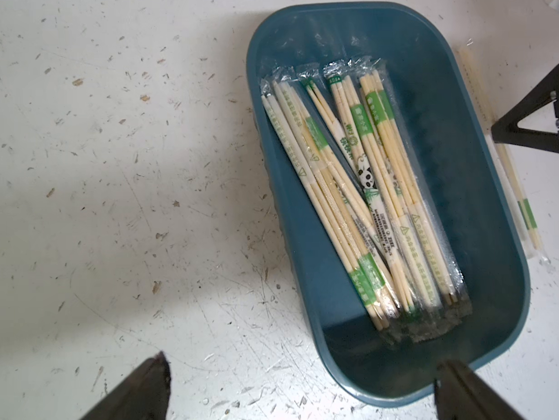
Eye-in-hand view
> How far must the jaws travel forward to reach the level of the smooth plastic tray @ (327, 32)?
About 20.3 cm.
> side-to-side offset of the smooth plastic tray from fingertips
1.8 cm right, roughly.
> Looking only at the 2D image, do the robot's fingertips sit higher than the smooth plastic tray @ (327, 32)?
No.
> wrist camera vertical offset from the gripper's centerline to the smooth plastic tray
Roughly 9.0 cm up.
